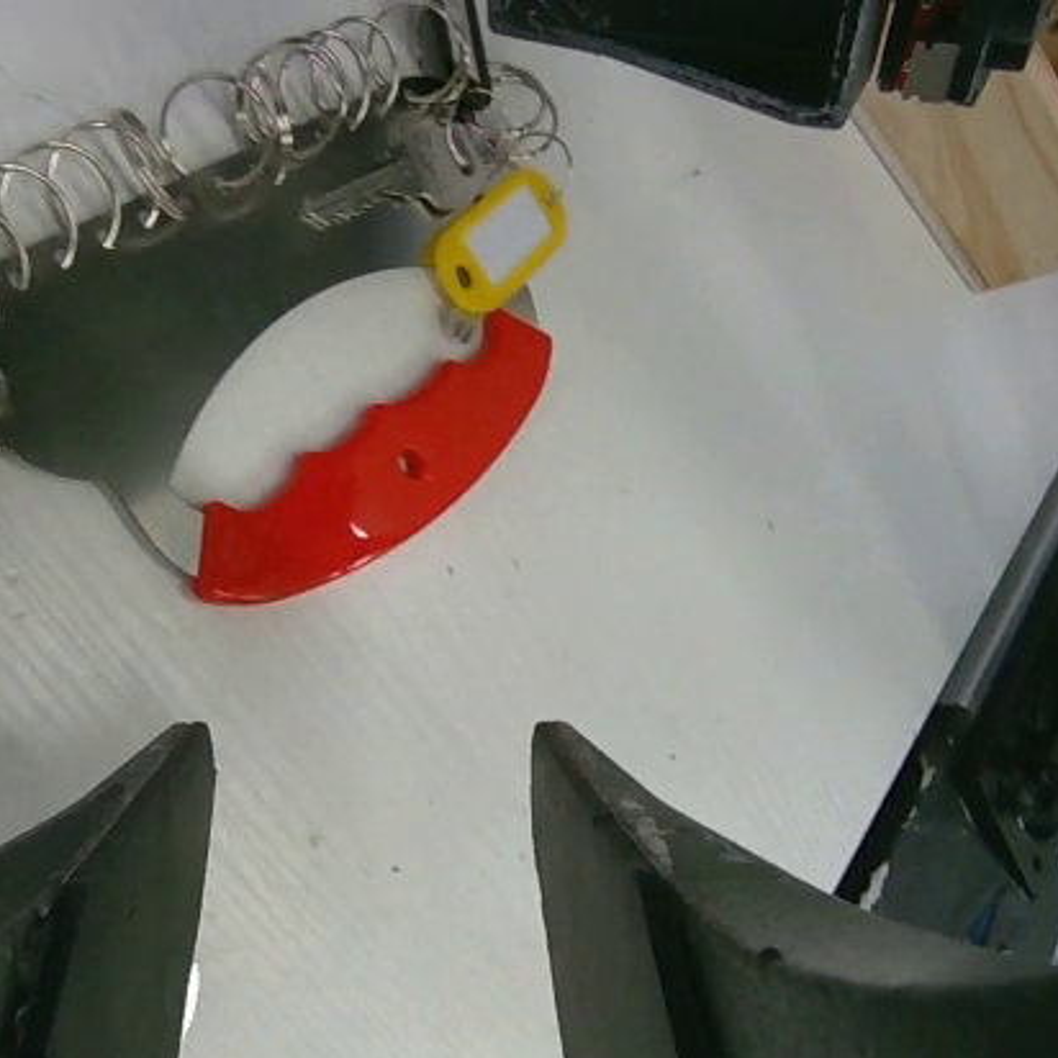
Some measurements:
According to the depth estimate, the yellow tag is 24.6 centimeters from the camera.
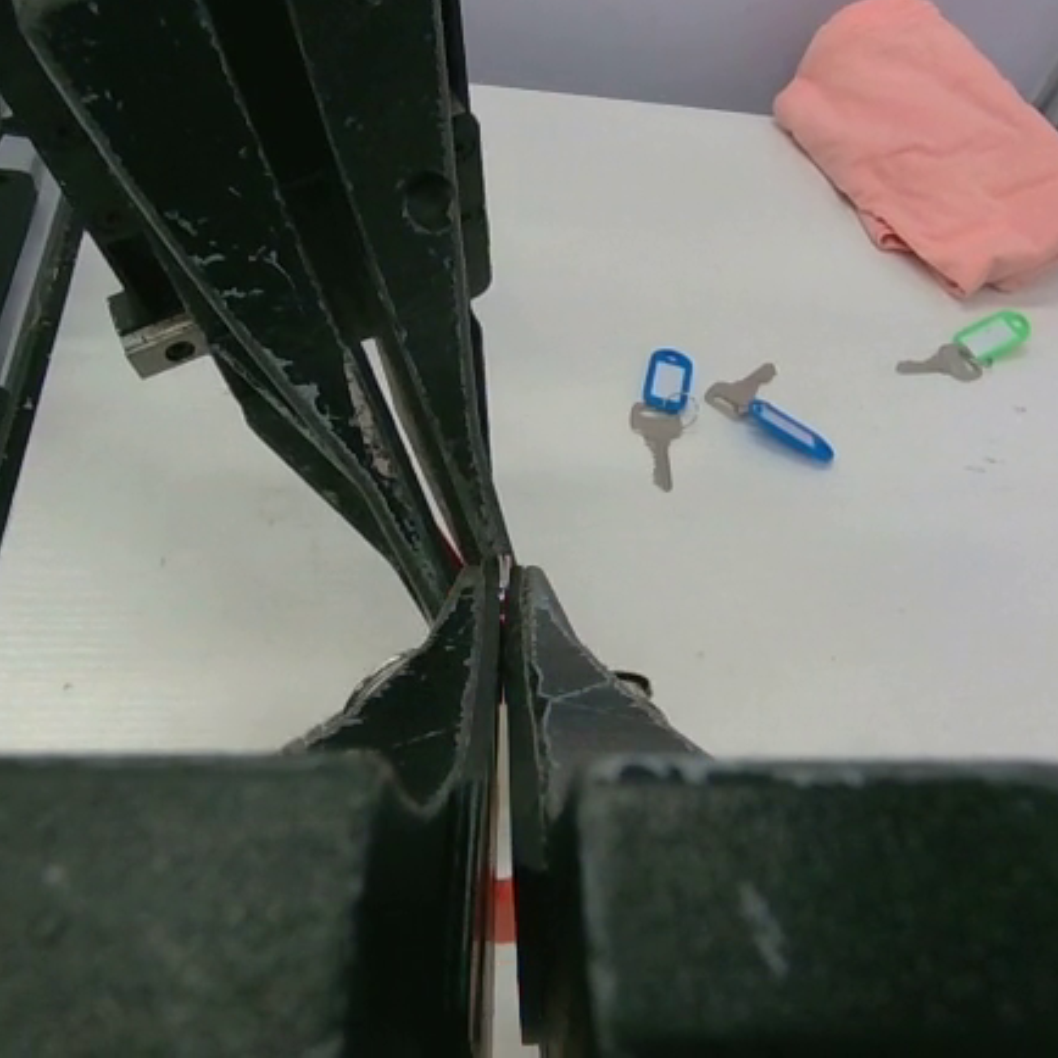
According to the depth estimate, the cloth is 59.2 centimeters from the camera.
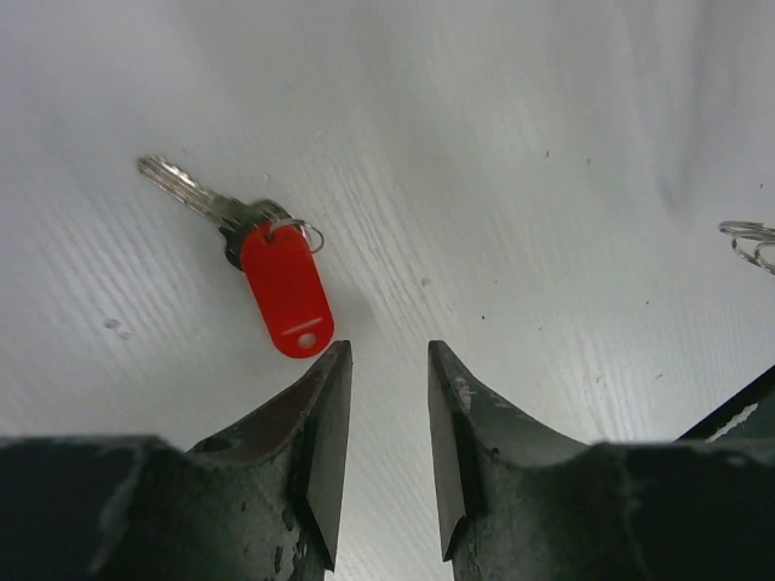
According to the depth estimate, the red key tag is 15.0 centimeters from the camera.
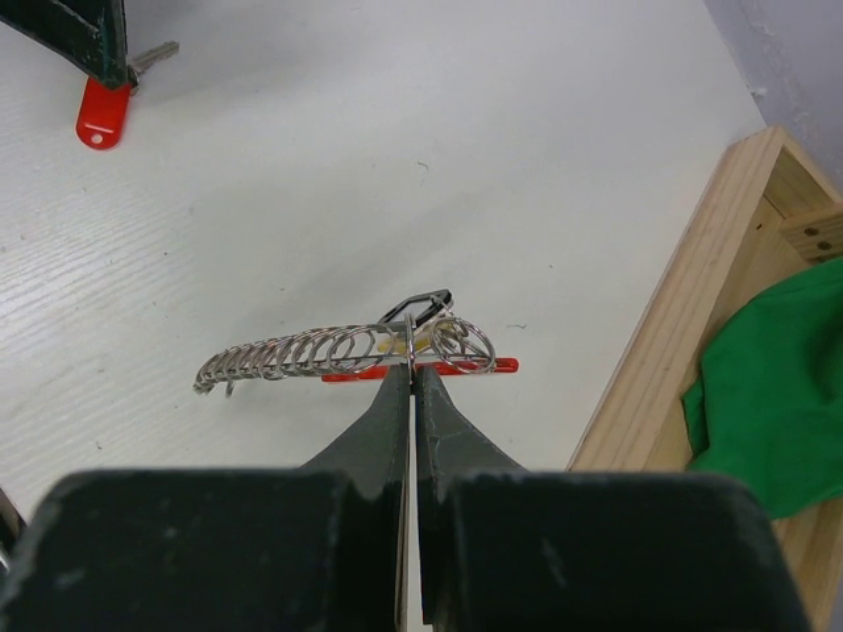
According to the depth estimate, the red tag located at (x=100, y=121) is 28.4 centimeters from the camera.
